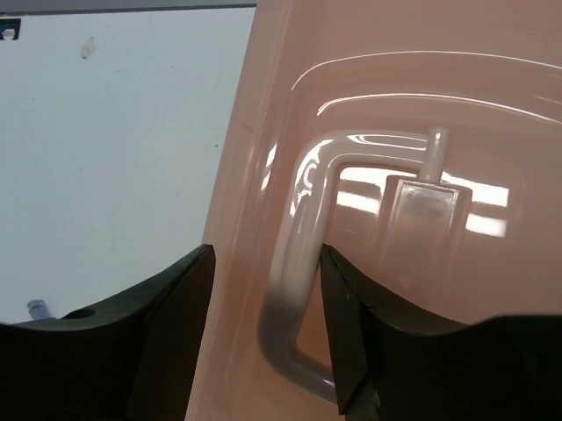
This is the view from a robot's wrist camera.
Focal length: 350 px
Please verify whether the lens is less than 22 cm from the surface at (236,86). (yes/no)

no

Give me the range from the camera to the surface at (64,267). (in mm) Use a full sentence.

From the viewpoint of this photo, the surface at (64,267) is 484 mm away.

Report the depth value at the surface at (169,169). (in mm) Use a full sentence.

Seen from the camera, the surface at (169,169) lies at a depth of 427 mm.

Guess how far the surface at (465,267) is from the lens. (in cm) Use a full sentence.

The distance from the camera to the surface at (465,267) is 12.3 cm.

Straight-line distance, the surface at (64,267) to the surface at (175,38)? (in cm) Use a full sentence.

The vector from the surface at (64,267) to the surface at (175,38) has a length of 34.9 cm.

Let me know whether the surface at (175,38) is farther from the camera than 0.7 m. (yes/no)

no

